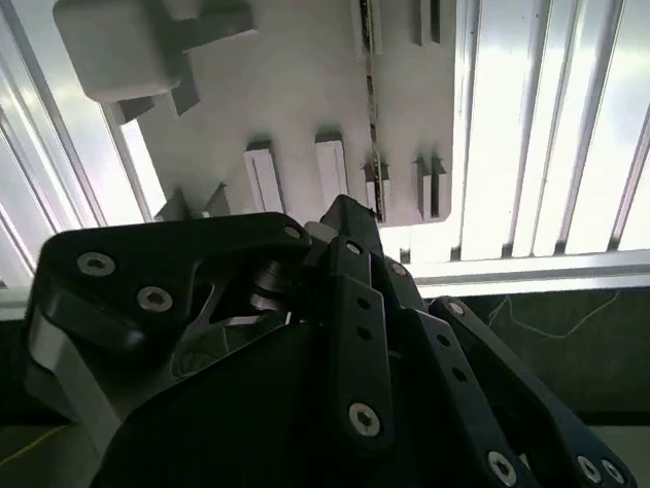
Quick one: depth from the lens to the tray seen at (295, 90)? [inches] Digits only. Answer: 10
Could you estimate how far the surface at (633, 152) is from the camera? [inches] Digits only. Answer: 11
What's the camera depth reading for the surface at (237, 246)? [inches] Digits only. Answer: 4
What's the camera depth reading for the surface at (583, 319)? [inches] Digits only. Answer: 56
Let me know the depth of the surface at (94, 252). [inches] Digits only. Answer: 3
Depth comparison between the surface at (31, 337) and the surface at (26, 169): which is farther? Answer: surface at (26, 169)
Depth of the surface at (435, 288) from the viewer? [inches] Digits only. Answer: 14
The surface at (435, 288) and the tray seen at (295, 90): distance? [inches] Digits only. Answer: 8
